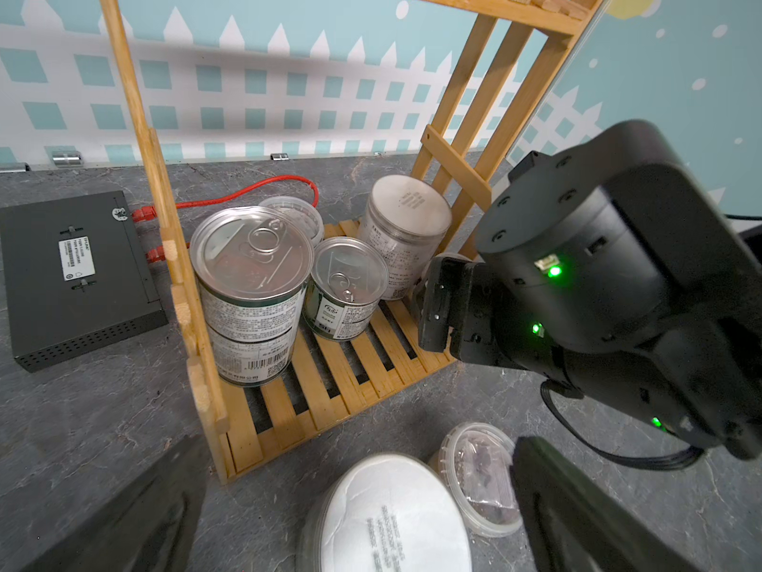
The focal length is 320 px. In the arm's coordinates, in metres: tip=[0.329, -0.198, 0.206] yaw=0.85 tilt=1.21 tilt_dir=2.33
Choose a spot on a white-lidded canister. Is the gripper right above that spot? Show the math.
White-lidded canister: at (406, 219)
Going straight down, the gripper lands at: (292, 531)
Offset right in the image ≈ 0.065 m
Offset up in the image ≈ 0.206 m
Image right, in the arm's axes = (cos(yaw), sin(yaw)) = (cos(0.85), sin(0.85)) = (0.660, 0.751)
Image up, in the arm's axes = (-sin(yaw), cos(yaw)) = (-0.751, 0.660)
Move = offset right * image right + offset up * image up = 0.065 * (0.660, 0.751) + 0.206 * (-0.751, 0.660) = (-0.112, 0.185) m
Goal = tip + move = (0.329, -0.198) + (-0.112, 0.185) = (0.217, -0.013) m
Distance to move = sqrt((-0.112)^2 + 0.185^2) = 0.216 m
Lined up (within 0.02 m)? 0.216 >= 0.02, so no
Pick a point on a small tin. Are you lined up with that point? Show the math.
Small tin: at (349, 282)
Going straight down, the gripper lands at: (292, 531)
Offset right in the image ≈ 0.022 m
Offset up in the image ≈ 0.160 m
Image right, in the arm's axes = (cos(yaw), sin(yaw)) = (cos(0.85), sin(0.85)) = (0.660, 0.751)
Image up, in the arm's axes = (-sin(yaw), cos(yaw)) = (-0.751, 0.660)
Move = offset right * image right + offset up * image up = 0.022 * (0.660, 0.751) + 0.160 * (-0.751, 0.660) = (-0.106, 0.122) m
Goal = tip + move = (0.329, -0.198) + (-0.106, 0.122) = (0.223, -0.076) m
Distance to move = sqrt((-0.106)^2 + 0.122^2) = 0.162 m
Lined up (within 0.02 m)? 0.162 >= 0.02, so no
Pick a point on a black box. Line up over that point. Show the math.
Black box: at (79, 284)
Going straight down, the gripper lands at: (292, 531)
Offset right in the image ≈ -0.205 m
Offset up in the image ≈ 0.151 m
Image right, in the arm's axes = (cos(yaw), sin(yaw)) = (cos(0.85), sin(0.85)) = (0.660, 0.751)
Image up, in the arm's axes = (-sin(yaw), cos(yaw)) = (-0.751, 0.660)
Move = offset right * image right + offset up * image up = -0.205 * (0.660, 0.751) + 0.151 * (-0.751, 0.660) = (-0.249, -0.054) m
Goal = tip + move = (0.329, -0.198) + (-0.249, -0.054) = (0.080, -0.252) m
Distance to move = sqrt((-0.249)^2 + (-0.054)^2) = 0.255 m
Lined up before the move (within 0.02 m)? 0.255 >= 0.02, so no
